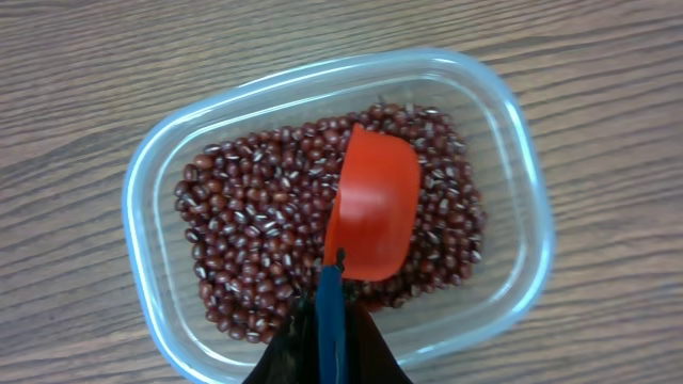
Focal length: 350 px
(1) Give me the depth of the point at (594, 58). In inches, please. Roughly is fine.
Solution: Somewhere near 8 in.
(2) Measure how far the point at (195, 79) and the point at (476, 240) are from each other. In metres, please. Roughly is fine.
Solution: Roughly 0.18 m.
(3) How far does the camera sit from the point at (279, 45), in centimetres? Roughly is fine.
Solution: I'd say 21 cm.
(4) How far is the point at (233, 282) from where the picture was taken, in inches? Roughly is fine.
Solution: Roughly 6 in.
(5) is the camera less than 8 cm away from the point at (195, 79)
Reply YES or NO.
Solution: NO
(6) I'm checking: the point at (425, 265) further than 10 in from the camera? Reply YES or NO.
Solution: NO
